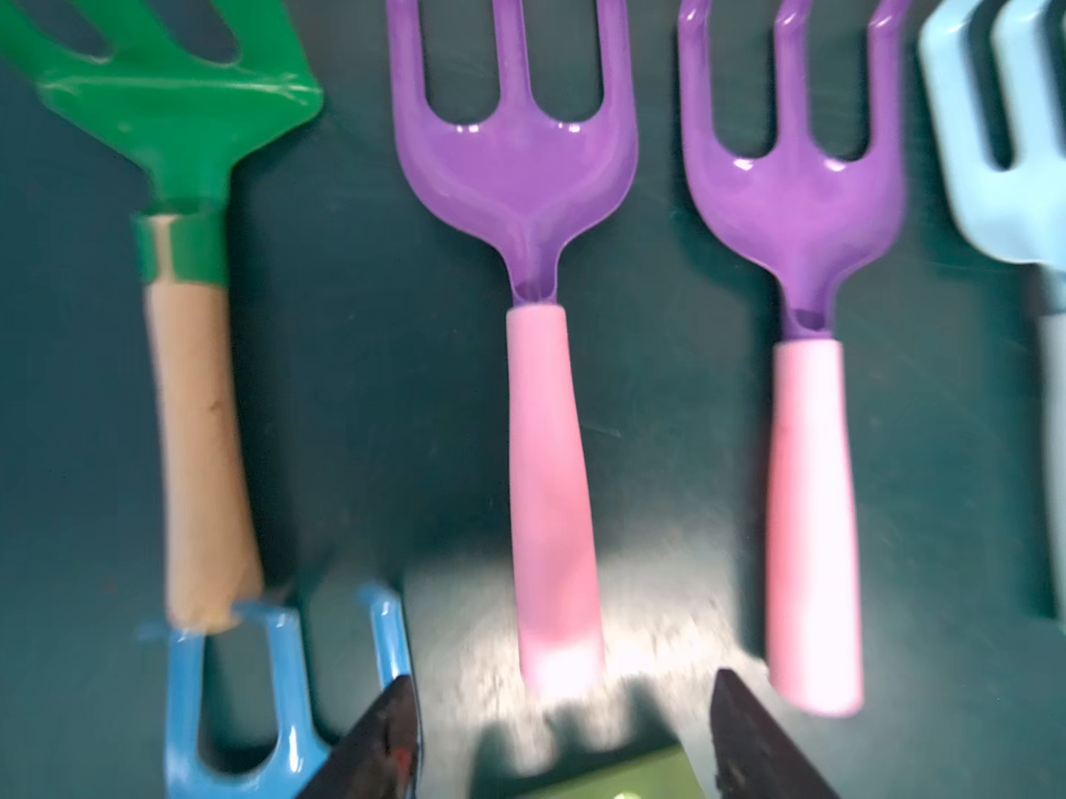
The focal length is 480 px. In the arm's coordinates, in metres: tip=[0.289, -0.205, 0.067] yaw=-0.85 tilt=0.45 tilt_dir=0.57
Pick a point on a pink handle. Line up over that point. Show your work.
Pink handle: pixel (556, 507)
Spot straight below the gripper: (557, 581)
Error right in the picture ≈ -0.001 m
Error up in the picture ≈ 0.019 m
Picture right, in the arm's axes = (cos(yaw), sin(yaw)) = (cos(-0.85), sin(-0.85)) = (0.660, -0.751)
Picture up, in the arm's axes = (-sin(yaw), cos(yaw)) = (0.751, 0.660)
Move = error right * picture right + error up * picture up = -0.001 * (0.660, -0.751) + 0.019 * (0.751, 0.660) = (0.014, 0.013) m
Target = tip + move = (0.289, -0.205) + (0.014, 0.013) = (0.303, -0.192) m
Distance to move = sqrt(0.014^2 + 0.013^2) = 0.019 m
Already lined up (within 0.02 m)? 0.019 < 0.02, so yes
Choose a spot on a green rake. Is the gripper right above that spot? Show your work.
Green rake: pixel (185, 116)
Spot straight below the gripper: (557, 581)
Error right in the picture ≈ -0.101 m
Error up in the picture ≈ 0.119 m
Picture right, in the arm's axes = (cos(yaw), sin(yaw)) = (cos(-0.85), sin(-0.85)) = (0.660, -0.751)
Picture up, in the arm's axes = (-sin(yaw), cos(yaw)) = (0.751, 0.660)
Move = error right * picture right + error up * picture up = -0.101 * (0.660, -0.751) + 0.119 * (0.751, 0.660) = (0.023, 0.154) m
Target = tip + move = (0.289, -0.205) + (0.023, 0.154) = (0.312, -0.051) m
Distance to move = sqrt(0.023^2 + 0.154^2) = 0.156 m
Lined up (within 0.02 m)? 0.156 >= 0.02, so no
